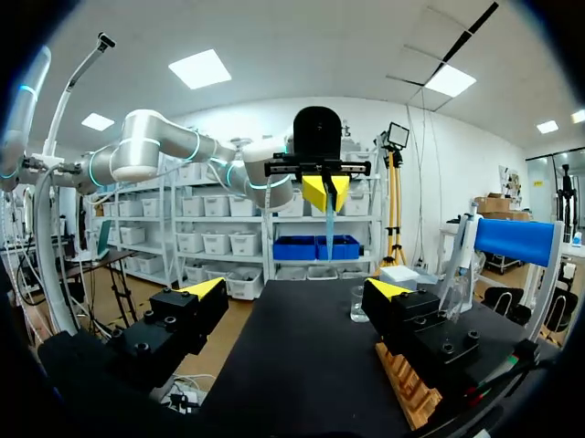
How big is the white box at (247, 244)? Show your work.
Real size ~ 29.7 cm
Opposite edges: (231, 244), (259, 244)
Size in the image = 259 - 231 = 28 px
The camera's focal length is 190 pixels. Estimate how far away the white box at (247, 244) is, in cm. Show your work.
Depth = focal length * real size / size in the image = 190 * 29.7 / 28 = 201.5 cm
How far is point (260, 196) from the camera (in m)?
0.46
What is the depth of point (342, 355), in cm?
30.2
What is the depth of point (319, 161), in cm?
25.0
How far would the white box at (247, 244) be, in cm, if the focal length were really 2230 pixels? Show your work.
Depth = focal length * real size / size in the image = 2230 * 29.7 / 28 = 2365.4 cm
